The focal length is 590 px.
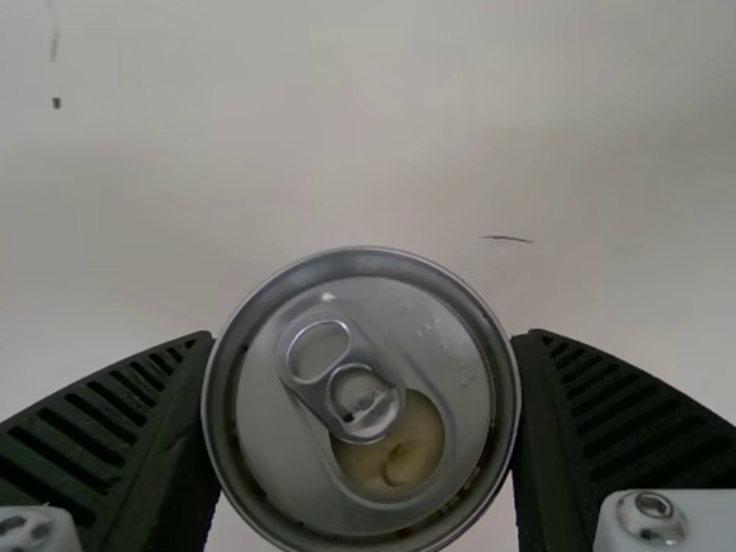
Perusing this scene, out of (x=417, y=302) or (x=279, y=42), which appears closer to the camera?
(x=417, y=302)

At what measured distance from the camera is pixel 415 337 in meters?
0.108

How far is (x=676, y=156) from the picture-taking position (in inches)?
14.10

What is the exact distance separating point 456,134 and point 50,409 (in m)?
0.296

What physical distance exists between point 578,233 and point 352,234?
0.133 metres

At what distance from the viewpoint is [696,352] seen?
12.80 inches

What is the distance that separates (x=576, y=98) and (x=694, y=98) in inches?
3.21

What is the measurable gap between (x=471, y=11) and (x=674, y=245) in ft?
0.636

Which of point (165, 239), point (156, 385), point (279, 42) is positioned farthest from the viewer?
point (279, 42)

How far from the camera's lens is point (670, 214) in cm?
34.7

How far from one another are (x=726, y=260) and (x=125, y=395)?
1.162ft

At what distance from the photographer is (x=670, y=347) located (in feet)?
1.066

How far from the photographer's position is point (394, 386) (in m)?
0.102

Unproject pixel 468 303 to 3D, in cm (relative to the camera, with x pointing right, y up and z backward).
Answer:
(1.9, -0.5, -11.0)

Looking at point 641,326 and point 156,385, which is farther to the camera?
point 641,326

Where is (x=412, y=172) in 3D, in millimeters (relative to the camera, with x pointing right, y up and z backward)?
(26, 60, -342)

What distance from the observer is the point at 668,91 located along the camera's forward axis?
37.0 cm

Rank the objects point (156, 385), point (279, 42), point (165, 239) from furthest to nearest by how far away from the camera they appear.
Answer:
point (279, 42) > point (165, 239) > point (156, 385)

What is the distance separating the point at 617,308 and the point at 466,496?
0.861ft

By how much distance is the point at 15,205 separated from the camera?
32.1cm

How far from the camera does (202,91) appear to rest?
1.136 feet

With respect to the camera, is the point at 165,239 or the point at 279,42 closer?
the point at 165,239

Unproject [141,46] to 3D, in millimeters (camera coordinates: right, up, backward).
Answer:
(-130, 132, -351)
